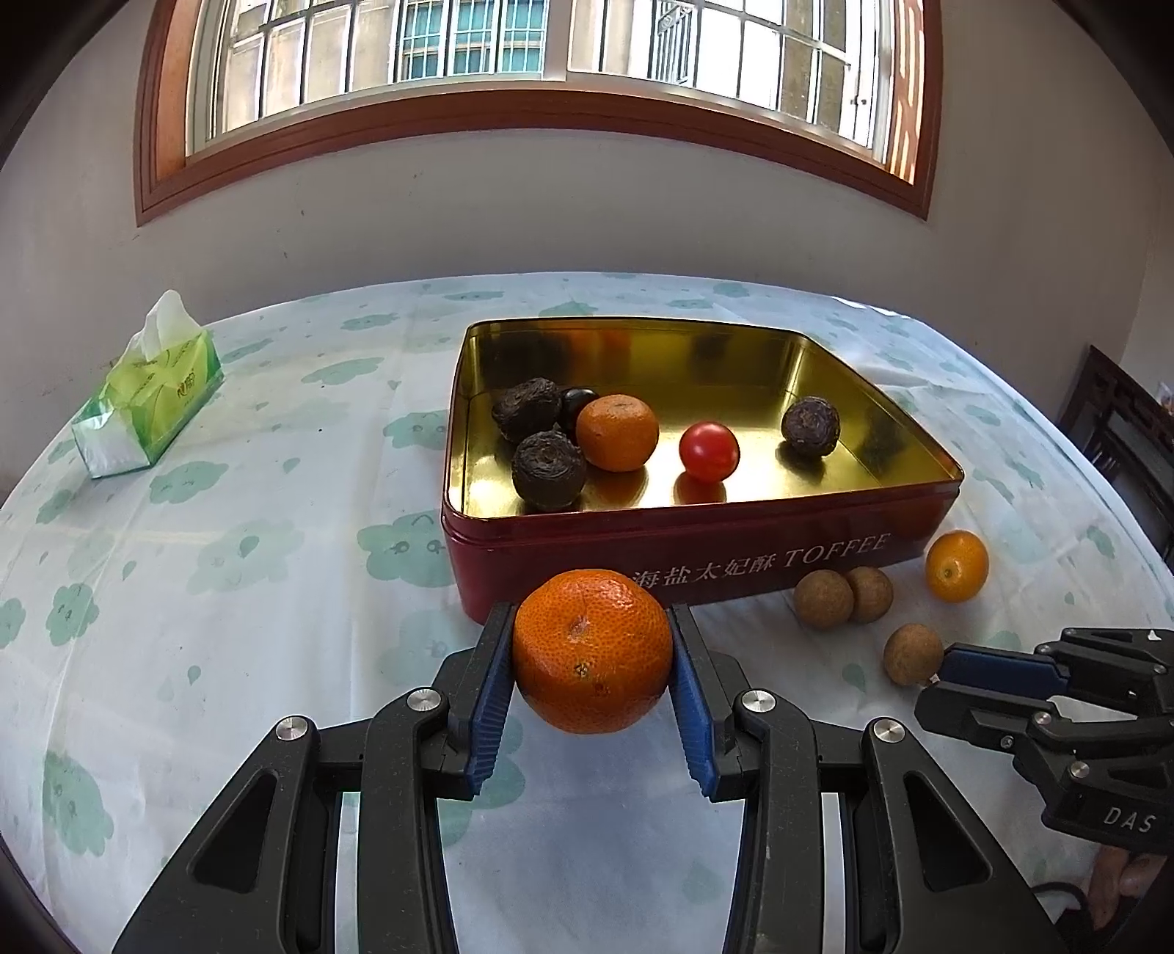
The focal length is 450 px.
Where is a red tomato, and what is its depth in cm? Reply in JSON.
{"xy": [708, 450], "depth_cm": 21.1}
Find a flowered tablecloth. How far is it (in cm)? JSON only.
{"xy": [219, 587], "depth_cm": 14.9}
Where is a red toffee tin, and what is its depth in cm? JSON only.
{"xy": [698, 543], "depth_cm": 14.2}
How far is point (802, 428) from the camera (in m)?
0.243
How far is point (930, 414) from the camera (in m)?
0.333
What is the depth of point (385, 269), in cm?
58.5
